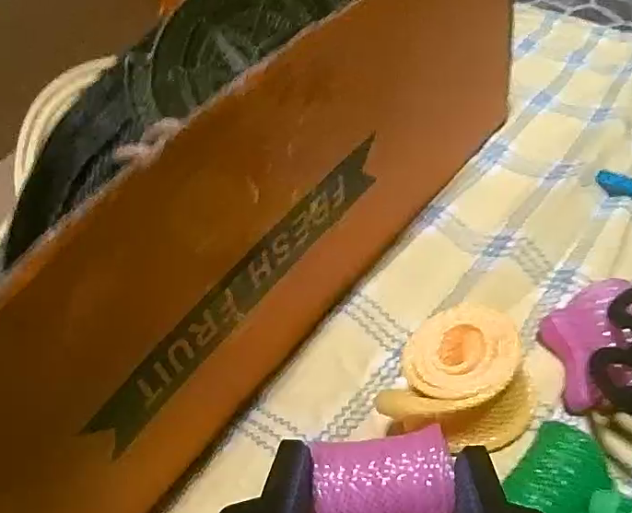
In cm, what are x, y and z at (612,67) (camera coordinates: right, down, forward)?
(14.5, -9.9, 24.6)

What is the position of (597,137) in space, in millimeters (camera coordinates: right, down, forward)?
(114, -51, 210)

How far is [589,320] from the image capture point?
0.14 metres

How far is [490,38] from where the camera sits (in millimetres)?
182

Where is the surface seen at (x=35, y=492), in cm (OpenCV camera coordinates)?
(-5.7, 4.5, 9.6)

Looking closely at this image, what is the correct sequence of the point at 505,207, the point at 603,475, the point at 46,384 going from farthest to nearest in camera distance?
the point at 505,207, the point at 603,475, the point at 46,384

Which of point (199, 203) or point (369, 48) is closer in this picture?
point (199, 203)

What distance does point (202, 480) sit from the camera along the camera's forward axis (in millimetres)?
143

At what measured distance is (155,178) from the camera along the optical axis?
0.09m

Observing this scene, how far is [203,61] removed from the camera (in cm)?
17.3

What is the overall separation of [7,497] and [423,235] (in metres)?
0.15

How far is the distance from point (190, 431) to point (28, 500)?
1.91 inches

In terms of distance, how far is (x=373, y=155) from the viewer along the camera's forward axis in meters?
0.15

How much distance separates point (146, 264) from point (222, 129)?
0.092ft

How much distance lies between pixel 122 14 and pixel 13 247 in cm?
22.1

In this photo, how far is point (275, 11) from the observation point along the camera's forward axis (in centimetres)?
17.3

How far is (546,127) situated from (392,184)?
0.315 feet

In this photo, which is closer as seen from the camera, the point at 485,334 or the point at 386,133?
the point at 485,334

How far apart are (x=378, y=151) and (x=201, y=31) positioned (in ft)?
0.23

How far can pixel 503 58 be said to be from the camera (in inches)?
7.85

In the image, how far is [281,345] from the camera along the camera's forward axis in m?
0.15

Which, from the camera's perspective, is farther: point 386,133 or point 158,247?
point 386,133

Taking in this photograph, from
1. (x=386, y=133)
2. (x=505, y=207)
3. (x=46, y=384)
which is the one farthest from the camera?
(x=505, y=207)
